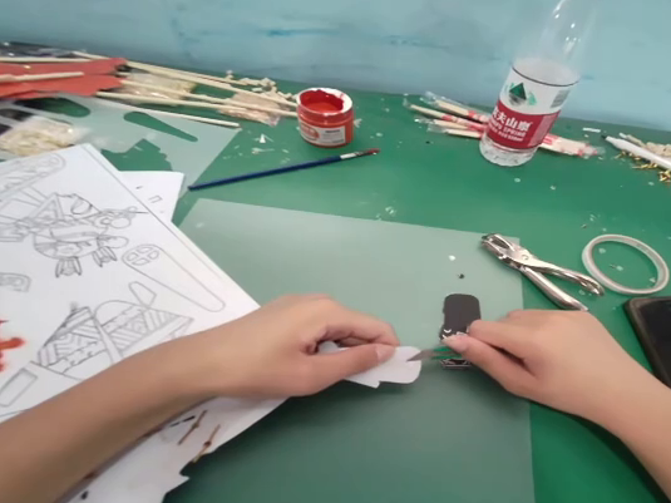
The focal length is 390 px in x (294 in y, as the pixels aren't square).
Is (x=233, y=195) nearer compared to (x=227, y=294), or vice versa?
(x=227, y=294)

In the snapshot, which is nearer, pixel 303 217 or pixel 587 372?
pixel 587 372

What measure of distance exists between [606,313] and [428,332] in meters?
0.166

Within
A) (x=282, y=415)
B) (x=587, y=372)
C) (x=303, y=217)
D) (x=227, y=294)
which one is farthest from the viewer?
(x=303, y=217)

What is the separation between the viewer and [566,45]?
11.43 inches

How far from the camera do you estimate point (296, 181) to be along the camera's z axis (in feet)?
1.344

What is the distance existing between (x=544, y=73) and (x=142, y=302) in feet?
1.333

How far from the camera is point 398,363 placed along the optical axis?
25.7 centimetres

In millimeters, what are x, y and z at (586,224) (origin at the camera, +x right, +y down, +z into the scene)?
(261, -39, 363)

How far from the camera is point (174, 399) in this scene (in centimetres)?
22.7

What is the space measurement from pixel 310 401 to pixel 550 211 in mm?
322

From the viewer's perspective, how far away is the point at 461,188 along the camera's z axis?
1.301 feet

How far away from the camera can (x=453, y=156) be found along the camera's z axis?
16.98 inches

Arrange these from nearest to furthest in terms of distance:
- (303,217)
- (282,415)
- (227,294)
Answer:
(282,415) < (227,294) < (303,217)

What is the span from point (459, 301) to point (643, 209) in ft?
0.908

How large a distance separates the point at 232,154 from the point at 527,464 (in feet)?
1.416

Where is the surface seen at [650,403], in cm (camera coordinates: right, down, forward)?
(19.2, 12.6, 19.8)

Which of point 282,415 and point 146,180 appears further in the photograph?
point 146,180

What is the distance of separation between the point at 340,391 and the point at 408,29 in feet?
1.683

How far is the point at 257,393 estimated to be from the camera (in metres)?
0.221

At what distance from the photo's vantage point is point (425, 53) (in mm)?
487

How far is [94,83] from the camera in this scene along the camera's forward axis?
0.479 metres

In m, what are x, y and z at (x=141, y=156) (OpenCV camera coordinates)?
(-0.169, -0.116, 0.434)
